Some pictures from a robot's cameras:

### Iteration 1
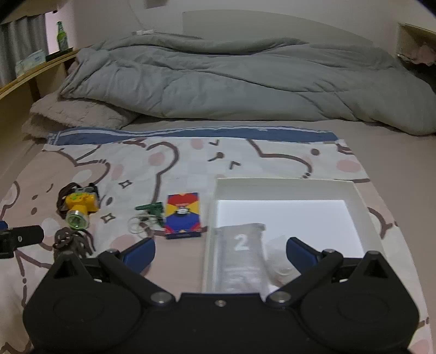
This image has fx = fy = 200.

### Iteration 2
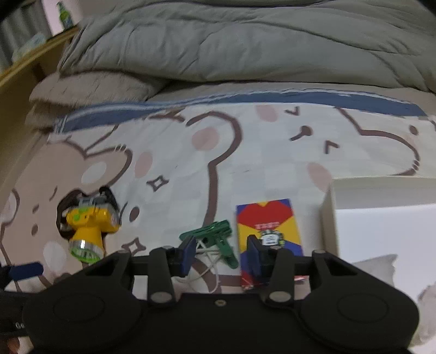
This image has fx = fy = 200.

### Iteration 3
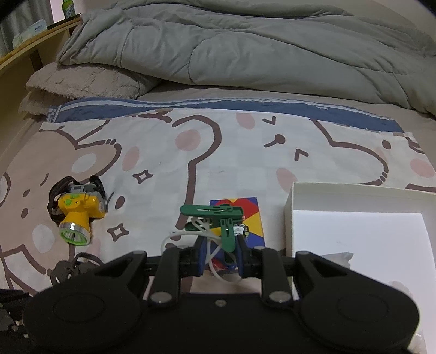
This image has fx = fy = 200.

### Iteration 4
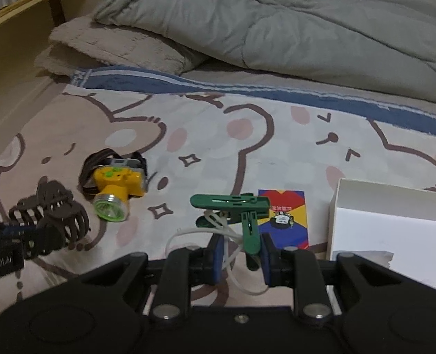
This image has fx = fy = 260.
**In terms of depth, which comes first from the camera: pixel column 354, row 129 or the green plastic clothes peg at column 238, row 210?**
the green plastic clothes peg at column 238, row 210

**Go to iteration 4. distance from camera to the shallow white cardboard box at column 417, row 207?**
around 25.5 cm

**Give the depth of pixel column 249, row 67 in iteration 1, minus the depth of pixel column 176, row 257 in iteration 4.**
52.9 cm

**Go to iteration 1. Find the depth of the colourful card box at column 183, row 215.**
around 33.9 cm

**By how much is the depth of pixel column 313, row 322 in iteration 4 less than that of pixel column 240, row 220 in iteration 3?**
10.0 cm

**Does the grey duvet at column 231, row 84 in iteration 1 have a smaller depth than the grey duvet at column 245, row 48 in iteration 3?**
no

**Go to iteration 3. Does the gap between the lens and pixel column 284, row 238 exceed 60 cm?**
no

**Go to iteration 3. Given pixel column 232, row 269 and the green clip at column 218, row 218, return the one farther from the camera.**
pixel column 232, row 269

